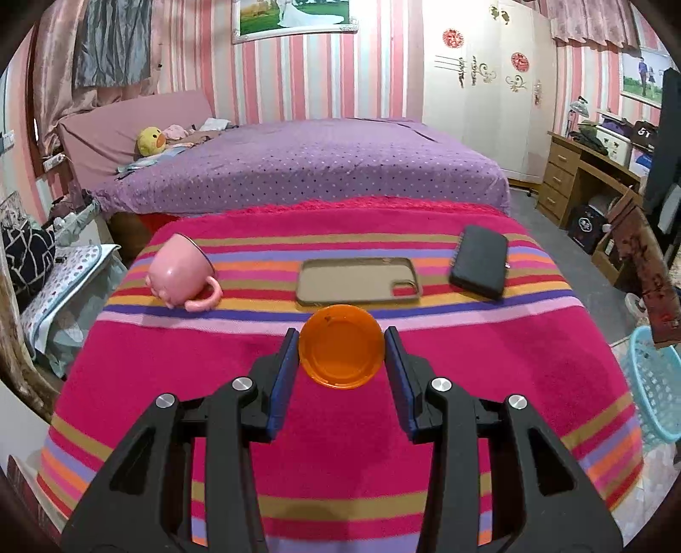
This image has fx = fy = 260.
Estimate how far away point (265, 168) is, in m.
0.929
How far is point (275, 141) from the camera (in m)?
1.287
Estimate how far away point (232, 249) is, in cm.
37.0
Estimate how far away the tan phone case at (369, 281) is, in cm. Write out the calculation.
Physical size ≈ 15.3 cm
Edge pixels: (296, 284), (418, 279)
Size in the image = sqrt((418 - 296)^2 + (284 - 279)^2) = 122 px
Distance from the camera = focal length * physical size / size in the image = 260 * 15.3 / 122 = 32.6 cm
